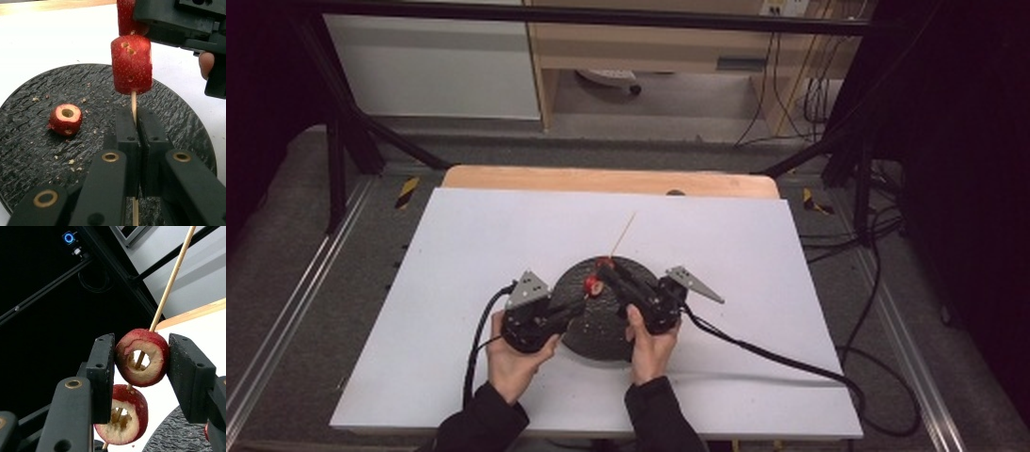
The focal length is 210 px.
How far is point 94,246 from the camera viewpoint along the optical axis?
135.6 cm

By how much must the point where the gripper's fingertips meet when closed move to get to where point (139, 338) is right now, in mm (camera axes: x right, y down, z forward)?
(-4, -7, -23)

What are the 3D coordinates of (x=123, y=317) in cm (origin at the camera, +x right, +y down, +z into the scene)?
(8.4, -15.9, 153.4)

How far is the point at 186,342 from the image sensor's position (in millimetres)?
90

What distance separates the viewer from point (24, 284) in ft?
3.995

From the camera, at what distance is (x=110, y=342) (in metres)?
0.097

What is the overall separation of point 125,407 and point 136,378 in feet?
0.072

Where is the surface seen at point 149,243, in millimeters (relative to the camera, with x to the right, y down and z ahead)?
(256, -670, 1416)

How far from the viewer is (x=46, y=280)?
1.289m

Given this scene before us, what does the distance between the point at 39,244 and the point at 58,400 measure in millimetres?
1445

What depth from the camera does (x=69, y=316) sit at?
134.3cm

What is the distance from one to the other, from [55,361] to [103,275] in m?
0.682

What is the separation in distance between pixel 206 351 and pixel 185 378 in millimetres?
259

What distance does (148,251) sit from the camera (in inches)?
57.30

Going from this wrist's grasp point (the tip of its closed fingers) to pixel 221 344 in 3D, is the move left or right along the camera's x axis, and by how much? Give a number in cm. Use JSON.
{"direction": "right", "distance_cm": 14.8}

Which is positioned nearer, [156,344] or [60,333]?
[156,344]

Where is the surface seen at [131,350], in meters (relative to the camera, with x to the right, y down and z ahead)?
(0.008, 0.005, 0.090)

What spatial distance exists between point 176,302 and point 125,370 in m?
1.640

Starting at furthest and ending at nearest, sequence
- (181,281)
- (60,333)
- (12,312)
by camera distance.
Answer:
1. (181,281)
2. (60,333)
3. (12,312)

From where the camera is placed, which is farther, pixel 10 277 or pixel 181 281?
pixel 181 281

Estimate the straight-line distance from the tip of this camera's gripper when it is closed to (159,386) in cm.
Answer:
23.5

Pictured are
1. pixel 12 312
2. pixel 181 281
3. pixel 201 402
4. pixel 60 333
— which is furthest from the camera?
pixel 181 281

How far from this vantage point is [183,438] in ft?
0.643

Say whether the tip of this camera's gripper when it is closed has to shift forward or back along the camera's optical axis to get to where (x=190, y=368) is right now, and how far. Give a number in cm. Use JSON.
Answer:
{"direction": "back", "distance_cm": 3.7}

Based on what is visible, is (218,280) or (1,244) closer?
(1,244)

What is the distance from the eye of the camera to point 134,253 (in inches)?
60.48

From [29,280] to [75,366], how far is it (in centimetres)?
59.1
